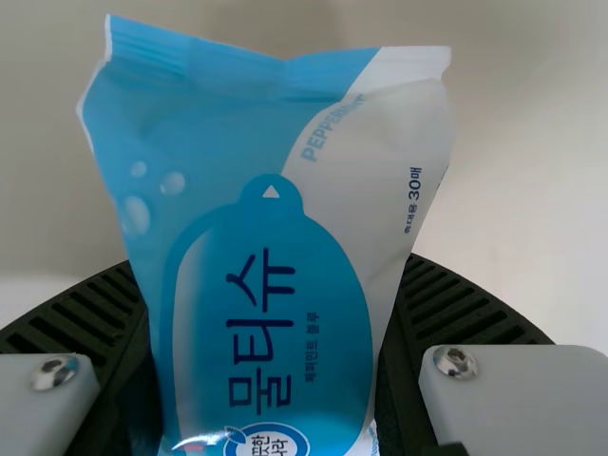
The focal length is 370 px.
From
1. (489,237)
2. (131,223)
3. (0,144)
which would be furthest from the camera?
(489,237)

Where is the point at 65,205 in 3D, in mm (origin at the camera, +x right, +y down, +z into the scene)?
(-70, -5, 108)

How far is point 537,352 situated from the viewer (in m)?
0.067

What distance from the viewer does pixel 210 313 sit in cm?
7.7

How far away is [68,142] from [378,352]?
0.100m

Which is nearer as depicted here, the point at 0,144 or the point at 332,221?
the point at 332,221

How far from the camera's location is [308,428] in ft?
0.275

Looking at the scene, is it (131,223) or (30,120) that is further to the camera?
(30,120)

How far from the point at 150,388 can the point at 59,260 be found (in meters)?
0.057

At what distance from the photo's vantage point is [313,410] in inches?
3.28

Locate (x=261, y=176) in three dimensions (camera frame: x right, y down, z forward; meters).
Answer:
(-0.008, -0.009, 0.074)

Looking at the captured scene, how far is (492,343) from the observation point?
7.8 cm

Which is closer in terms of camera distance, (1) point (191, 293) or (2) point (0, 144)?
(1) point (191, 293)

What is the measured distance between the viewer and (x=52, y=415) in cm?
5.7

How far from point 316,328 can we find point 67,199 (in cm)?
8.3

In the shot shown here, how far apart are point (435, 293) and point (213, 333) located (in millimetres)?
55

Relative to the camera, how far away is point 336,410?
0.277 feet

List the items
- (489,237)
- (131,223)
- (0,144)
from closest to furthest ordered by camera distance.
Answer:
1. (131,223)
2. (0,144)
3. (489,237)

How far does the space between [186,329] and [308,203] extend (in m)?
0.037

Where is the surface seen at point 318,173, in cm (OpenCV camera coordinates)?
(0.3, -1.0, 7.6)

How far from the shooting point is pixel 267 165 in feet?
0.244

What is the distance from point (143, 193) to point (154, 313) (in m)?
0.026

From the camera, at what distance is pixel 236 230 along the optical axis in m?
0.075
